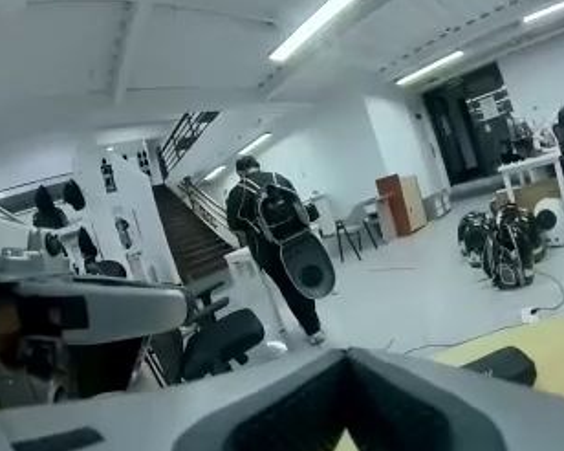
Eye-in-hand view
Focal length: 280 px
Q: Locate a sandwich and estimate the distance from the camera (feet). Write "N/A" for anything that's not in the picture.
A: N/A
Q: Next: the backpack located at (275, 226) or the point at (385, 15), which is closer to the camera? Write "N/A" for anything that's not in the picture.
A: backpack located at (275, 226)
